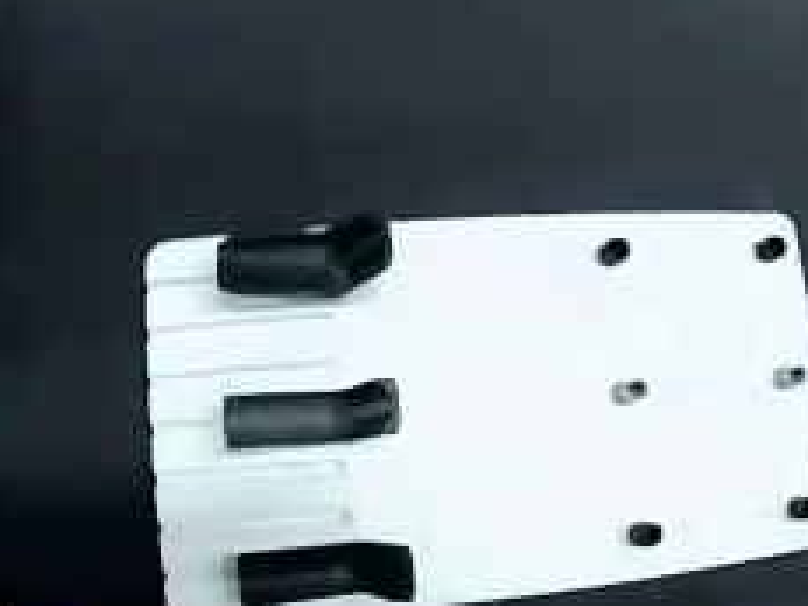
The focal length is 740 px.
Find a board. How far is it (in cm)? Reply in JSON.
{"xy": [529, 348], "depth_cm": 30.6}
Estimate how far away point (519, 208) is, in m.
0.315
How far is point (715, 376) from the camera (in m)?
0.314
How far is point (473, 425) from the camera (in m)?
0.300
